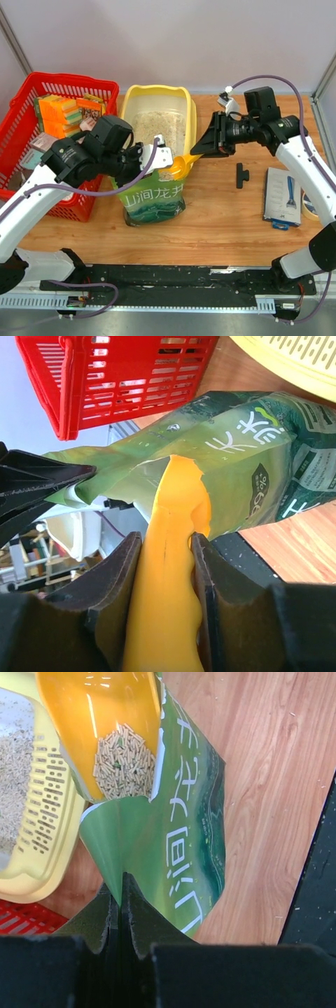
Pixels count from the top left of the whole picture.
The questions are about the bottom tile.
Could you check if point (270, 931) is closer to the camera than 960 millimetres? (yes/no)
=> yes
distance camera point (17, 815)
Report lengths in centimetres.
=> 42.1 centimetres
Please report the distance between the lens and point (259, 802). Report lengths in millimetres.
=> 390 millimetres
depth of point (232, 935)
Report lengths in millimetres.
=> 422 millimetres
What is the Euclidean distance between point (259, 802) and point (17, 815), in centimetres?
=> 33.3 centimetres
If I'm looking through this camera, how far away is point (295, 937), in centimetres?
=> 41.1 centimetres
